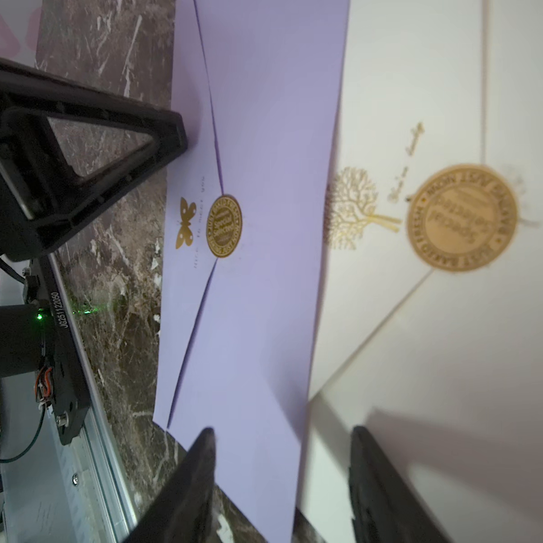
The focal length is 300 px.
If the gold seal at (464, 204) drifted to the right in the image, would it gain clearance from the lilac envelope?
yes
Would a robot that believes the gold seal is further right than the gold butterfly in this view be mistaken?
no
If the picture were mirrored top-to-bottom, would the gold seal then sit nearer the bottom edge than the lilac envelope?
no
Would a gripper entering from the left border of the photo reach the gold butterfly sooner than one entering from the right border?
yes
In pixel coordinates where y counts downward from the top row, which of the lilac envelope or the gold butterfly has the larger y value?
the gold butterfly
